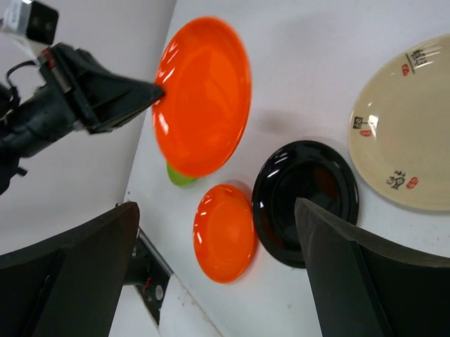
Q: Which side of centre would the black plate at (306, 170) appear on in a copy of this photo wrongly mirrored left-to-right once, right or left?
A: left
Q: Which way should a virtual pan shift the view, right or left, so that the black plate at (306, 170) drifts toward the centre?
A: right
